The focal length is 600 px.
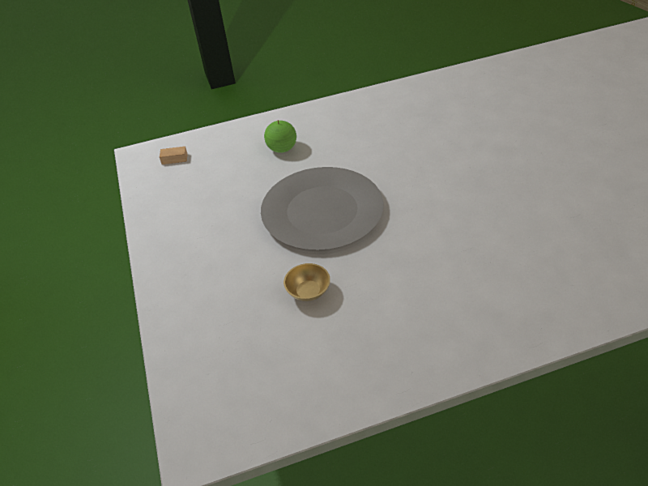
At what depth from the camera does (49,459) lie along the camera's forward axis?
5.886ft

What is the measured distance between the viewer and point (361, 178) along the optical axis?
131.6cm

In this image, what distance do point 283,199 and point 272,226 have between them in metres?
0.089

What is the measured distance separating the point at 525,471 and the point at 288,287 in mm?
1002

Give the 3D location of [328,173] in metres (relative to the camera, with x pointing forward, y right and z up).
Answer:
(1.339, 0.010, 0.155)

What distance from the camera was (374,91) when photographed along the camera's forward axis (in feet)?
5.202

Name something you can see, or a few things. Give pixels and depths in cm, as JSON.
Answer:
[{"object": "bowl", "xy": [307, 282], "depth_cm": 112.9}, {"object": "plate", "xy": [321, 208], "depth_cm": 127.2}, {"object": "block", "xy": [173, 155], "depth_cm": 141.4}]

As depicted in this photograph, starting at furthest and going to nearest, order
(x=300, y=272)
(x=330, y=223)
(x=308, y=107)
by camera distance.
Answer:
(x=308, y=107)
(x=330, y=223)
(x=300, y=272)

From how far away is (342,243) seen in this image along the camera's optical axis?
118.0cm

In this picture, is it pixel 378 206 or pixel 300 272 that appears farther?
pixel 378 206

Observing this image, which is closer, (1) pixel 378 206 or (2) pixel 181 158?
(1) pixel 378 206

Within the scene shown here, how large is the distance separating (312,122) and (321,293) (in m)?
0.585

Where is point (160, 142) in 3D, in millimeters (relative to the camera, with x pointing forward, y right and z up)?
(1497, -408, 252)

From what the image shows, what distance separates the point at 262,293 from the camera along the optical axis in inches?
44.22

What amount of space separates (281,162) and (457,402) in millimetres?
701

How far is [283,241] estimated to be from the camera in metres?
1.194

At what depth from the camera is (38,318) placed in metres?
2.185

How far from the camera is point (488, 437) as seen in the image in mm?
1739
